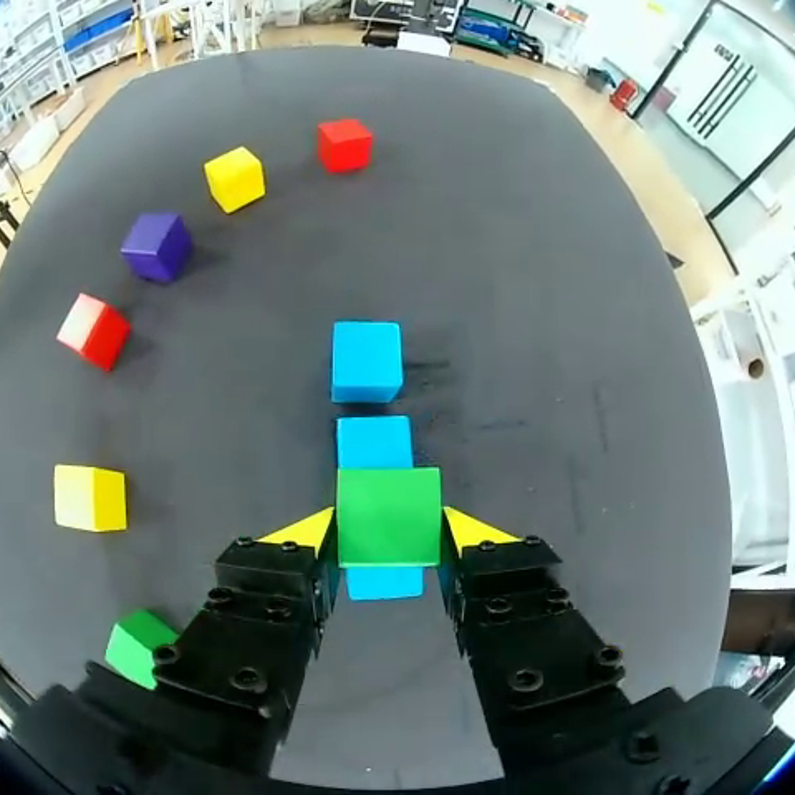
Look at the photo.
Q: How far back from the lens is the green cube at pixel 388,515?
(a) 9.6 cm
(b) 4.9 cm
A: a
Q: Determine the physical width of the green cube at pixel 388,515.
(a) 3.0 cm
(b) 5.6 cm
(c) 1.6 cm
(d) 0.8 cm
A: a
